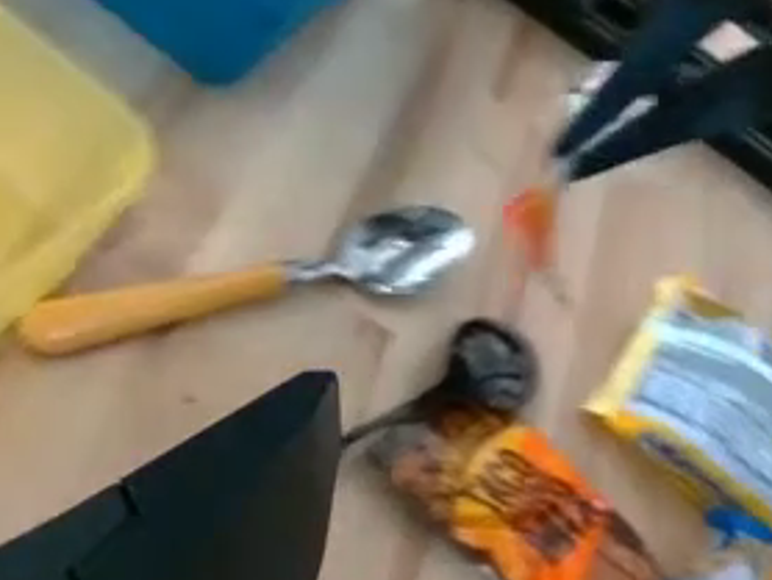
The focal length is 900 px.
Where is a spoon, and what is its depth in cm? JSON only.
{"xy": [404, 248], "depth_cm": 40.2}
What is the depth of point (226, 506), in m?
0.07
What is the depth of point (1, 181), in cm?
32.9
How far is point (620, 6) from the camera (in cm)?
61.7
